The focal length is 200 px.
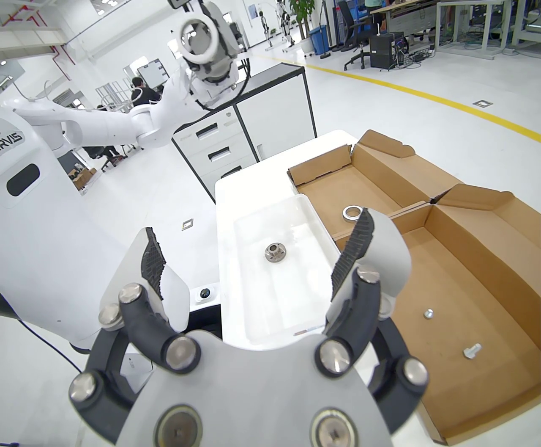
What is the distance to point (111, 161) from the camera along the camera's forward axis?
471.9 cm

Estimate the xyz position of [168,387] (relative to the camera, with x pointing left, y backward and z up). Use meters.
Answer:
(0.024, -0.051, -0.044)

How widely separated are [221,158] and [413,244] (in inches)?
39.16

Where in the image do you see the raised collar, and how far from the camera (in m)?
[275,253], 0.506 m

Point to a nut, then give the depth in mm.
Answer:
(428,313), 321 mm

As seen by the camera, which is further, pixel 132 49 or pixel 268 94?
pixel 132 49

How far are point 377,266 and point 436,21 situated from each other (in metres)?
4.537

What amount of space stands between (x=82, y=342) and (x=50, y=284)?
0.153 metres

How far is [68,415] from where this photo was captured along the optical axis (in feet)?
3.733

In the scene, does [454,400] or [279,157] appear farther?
[279,157]

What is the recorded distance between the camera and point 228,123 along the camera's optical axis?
1.036 meters

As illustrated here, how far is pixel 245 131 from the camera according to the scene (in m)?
1.071

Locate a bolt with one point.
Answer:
(473,350)

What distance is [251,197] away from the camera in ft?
2.438

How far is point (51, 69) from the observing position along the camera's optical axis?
15.434 feet

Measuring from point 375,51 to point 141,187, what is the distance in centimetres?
419.1

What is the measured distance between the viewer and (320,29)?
4.296 meters

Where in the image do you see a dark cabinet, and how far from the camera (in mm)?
(270, 110), 1030 mm

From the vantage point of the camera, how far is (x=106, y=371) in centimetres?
6.2

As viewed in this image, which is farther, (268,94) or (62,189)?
(268,94)

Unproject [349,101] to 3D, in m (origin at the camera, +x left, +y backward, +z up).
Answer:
(-1.179, -2.587, 1.512)
